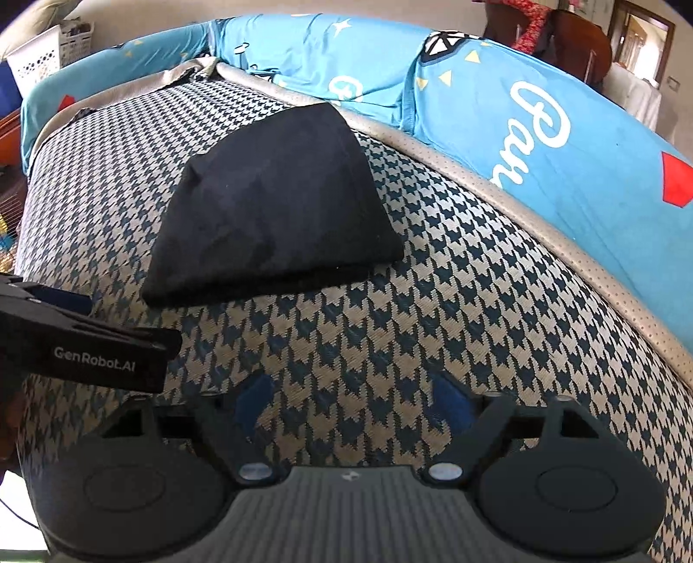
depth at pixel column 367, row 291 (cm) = 24.0
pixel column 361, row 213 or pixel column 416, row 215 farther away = pixel column 416, row 215
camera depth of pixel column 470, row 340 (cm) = 21.5
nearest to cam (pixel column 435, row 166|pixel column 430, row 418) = pixel column 430, row 418
